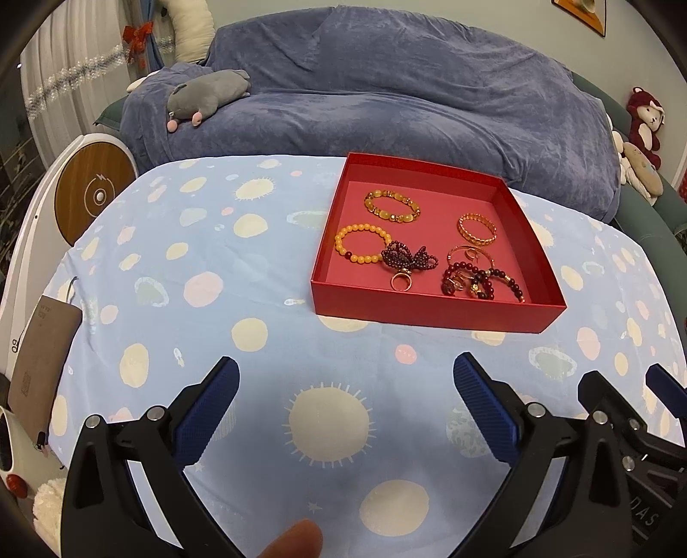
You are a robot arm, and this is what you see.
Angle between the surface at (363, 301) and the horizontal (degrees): 90 degrees
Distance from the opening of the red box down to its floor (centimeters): 4.7 cm
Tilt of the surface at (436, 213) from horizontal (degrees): 1 degree
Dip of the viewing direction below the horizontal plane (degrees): 51 degrees
